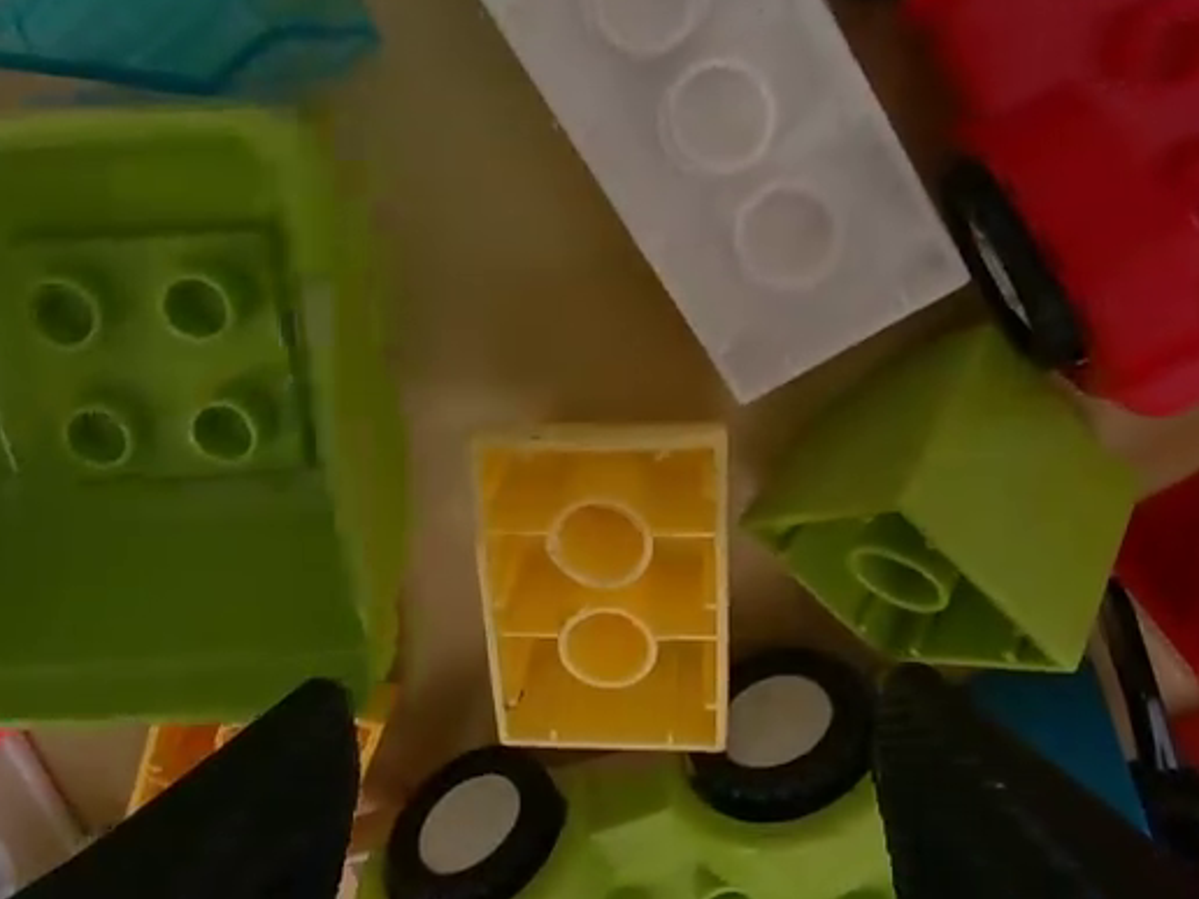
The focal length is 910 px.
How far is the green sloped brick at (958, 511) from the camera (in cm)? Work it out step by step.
Real size ~ 4.3 cm
Edge pixels: (839, 401), (1088, 632)
Apparent size = sqrt((1088 - 839)**2 + (632 - 401)**2) = 340 px
Distance = focal length * real size / apparent size = 910 * 4.3 / 340 = 11.5 cm
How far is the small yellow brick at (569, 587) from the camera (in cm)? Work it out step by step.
Real size ~ 3.2 cm
Edge pixels: (481, 589), (725, 586)
Apparent size = sqrt((725 - 481)**2 + (589 - 586)**2) = 244 px
Distance = focal length * real size / apparent size = 910 * 3.2 / 244 = 11.9 cm
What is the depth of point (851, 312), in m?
0.115
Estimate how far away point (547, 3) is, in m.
0.104
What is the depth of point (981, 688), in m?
0.142
